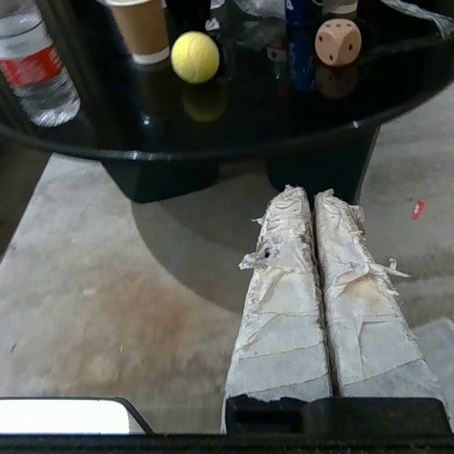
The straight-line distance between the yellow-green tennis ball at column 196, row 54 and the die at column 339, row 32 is 20.4 centimetres.
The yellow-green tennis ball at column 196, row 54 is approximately 6.7 centimetres in width.
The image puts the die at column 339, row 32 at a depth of 57.1 centimetres.
